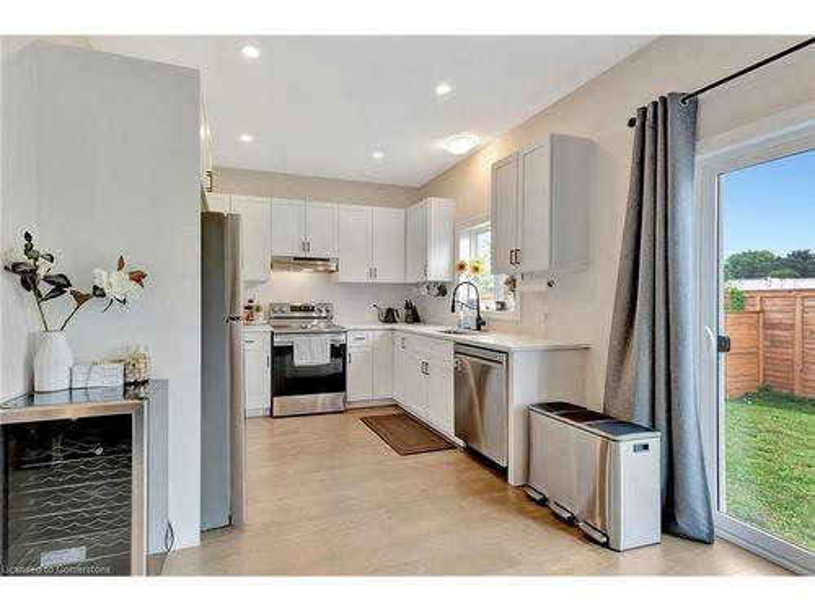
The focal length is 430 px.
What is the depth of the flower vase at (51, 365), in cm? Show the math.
Edge pixels: (53, 331), (53, 392)
Physical size ≈ 25.4 cm
Size in the image = 392 - 331 = 61 px
Depth = focal length · physical size / size in the image = 430 · 25.4 / 61 = 179.0 cm
